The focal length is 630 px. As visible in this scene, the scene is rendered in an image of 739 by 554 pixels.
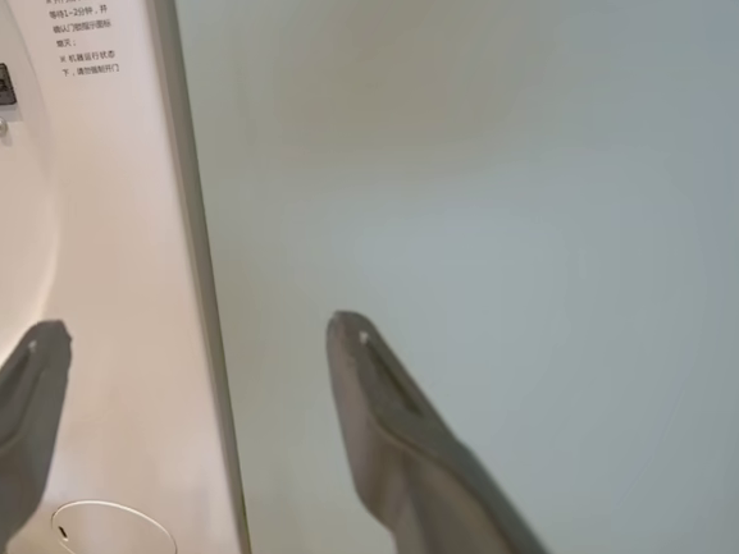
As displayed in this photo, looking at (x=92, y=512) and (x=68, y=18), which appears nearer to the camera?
(x=68, y=18)

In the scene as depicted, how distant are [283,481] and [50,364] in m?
0.390

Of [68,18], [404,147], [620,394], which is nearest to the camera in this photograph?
[68,18]

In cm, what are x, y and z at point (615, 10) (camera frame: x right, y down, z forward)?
(9.6, -10.7, 27.7)

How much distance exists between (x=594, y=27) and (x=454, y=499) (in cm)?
25.3

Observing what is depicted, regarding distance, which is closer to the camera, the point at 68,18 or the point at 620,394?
the point at 68,18

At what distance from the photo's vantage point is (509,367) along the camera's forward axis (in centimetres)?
38.9

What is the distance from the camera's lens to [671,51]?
289 mm

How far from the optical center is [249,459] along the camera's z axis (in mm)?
436

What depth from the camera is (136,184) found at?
306mm

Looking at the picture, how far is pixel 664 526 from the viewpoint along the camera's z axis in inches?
18.91

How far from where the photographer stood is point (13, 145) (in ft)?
1.004

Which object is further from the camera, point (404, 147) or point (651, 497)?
point (651, 497)

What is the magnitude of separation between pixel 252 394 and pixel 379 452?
324 millimetres

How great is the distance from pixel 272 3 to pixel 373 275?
0.151 metres

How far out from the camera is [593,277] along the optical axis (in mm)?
355

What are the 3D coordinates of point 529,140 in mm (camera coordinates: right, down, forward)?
(70, -62, 308)

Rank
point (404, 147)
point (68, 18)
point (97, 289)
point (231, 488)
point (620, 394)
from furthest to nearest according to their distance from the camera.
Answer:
point (231, 488) > point (620, 394) > point (97, 289) > point (404, 147) > point (68, 18)

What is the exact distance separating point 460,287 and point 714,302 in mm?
125

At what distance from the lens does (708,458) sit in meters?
0.440

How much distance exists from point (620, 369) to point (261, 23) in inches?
10.74

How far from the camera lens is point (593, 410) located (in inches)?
16.21

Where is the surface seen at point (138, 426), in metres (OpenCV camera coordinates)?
(-0.158, 0.106, 0.415)
